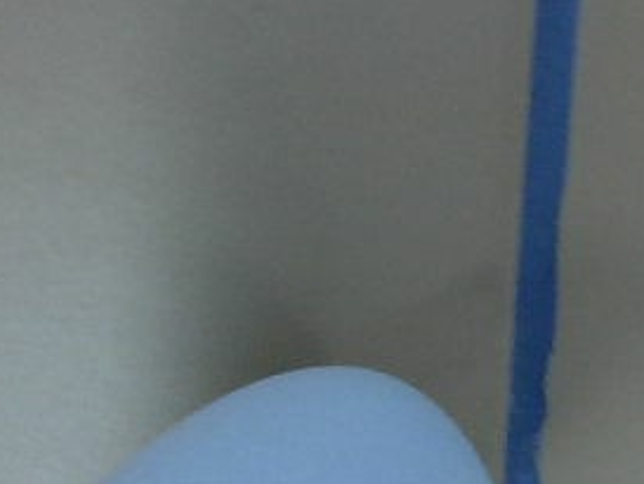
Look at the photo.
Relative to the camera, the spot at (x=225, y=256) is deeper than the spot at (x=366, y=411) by 6 centimetres.
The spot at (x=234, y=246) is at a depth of 25 centimetres.
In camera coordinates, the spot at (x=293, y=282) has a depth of 25 centimetres.
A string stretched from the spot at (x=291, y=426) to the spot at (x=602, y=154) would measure 11 centimetres.
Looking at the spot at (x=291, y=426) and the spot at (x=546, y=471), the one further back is the spot at (x=546, y=471).
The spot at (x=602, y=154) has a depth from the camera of 24 centimetres.
